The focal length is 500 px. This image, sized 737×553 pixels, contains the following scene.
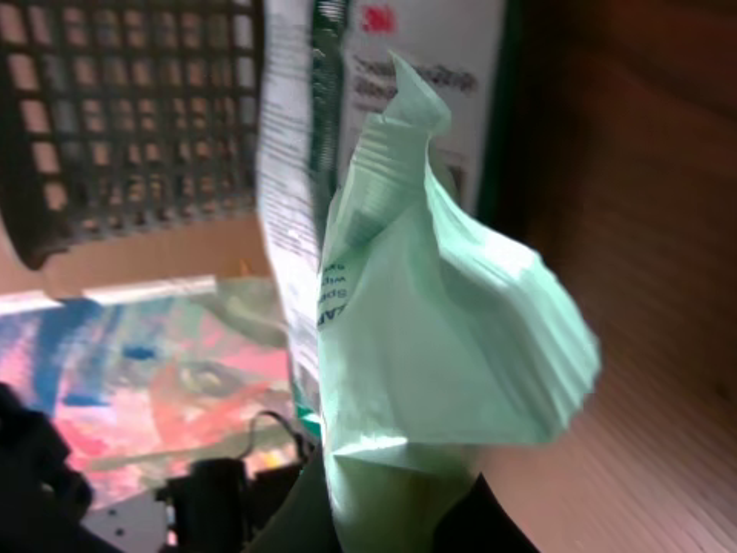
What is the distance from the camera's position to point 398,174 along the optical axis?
92 mm

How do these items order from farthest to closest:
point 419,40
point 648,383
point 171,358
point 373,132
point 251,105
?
point 171,358 > point 251,105 > point 419,40 > point 648,383 > point 373,132

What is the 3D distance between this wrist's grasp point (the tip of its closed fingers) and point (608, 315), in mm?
77

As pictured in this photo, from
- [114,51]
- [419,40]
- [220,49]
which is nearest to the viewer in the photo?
[419,40]

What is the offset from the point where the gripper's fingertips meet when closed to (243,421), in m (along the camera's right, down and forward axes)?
(-0.298, 0.310, 1.096)

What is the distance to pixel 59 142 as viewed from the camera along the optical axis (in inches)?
17.74

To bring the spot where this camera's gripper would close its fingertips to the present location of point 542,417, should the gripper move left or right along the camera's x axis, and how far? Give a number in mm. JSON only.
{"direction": "right", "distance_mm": 22}

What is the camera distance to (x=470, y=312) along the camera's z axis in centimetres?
7.5

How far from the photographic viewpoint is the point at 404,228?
0.287 feet

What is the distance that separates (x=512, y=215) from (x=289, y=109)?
99 millimetres

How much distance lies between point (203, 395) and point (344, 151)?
105.5 cm

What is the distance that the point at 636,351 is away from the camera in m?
0.125

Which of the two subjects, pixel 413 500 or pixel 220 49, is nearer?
pixel 413 500

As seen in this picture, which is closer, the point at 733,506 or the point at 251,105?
the point at 733,506

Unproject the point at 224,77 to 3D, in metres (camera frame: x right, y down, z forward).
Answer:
(-0.136, -0.190, 0.477)

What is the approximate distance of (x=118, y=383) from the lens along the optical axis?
3.423 feet

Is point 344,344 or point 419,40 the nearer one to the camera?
point 344,344

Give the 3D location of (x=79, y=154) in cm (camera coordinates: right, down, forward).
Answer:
(-26.6, -11.2, 46.2)

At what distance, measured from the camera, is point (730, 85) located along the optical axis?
9.5 cm

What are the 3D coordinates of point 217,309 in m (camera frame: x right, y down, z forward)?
(-0.309, 0.068, 1.032)

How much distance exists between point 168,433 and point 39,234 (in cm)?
78.9

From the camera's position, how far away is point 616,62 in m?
0.121

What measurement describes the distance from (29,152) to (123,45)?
0.126 meters

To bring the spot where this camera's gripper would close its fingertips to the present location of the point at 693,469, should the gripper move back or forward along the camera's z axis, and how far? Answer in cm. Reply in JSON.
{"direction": "forward", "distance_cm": 1.8}

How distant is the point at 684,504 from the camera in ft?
0.382

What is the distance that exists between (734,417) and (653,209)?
48 millimetres
